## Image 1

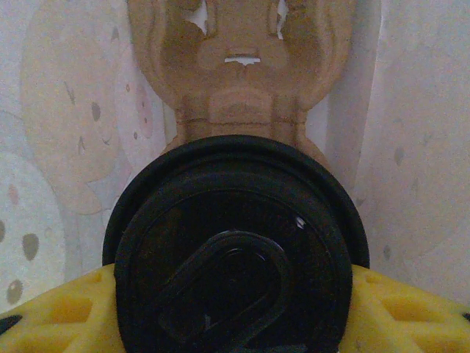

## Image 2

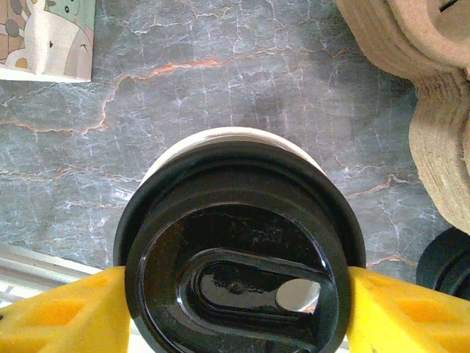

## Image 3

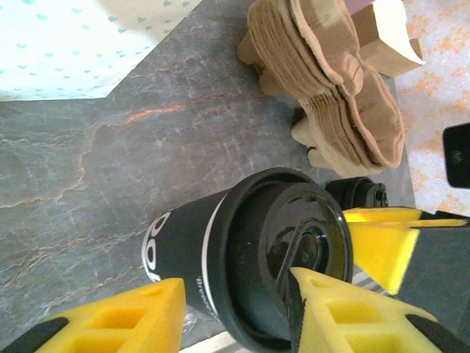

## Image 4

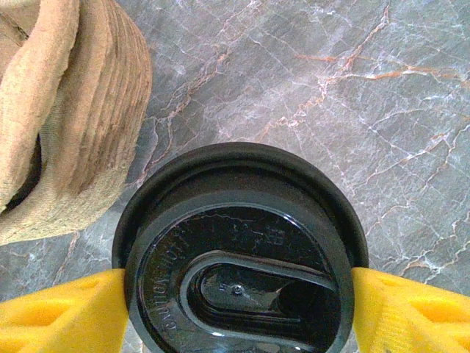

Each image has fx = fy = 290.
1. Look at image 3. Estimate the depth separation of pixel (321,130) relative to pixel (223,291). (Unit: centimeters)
My estimate is 18 cm.
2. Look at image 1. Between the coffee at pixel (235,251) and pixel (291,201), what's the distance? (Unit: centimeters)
I'd say 2 cm.
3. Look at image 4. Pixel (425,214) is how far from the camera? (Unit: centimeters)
Depth: 14 cm.
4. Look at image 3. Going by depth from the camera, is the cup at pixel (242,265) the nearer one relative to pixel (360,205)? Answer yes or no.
yes
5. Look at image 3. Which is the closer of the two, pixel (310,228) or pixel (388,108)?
Pixel (310,228).
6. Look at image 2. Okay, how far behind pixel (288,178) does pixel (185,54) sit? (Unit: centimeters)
Pixel (185,54) is farther by 12 cm.
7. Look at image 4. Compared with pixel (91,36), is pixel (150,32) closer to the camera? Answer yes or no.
no
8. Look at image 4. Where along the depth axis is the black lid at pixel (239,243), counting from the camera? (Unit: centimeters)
8 cm.
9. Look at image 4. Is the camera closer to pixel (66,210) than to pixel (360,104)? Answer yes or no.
yes
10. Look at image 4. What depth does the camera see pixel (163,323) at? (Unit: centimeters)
Somewhere near 9 cm.
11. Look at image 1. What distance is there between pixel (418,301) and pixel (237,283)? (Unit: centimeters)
About 4 cm, straight-line.
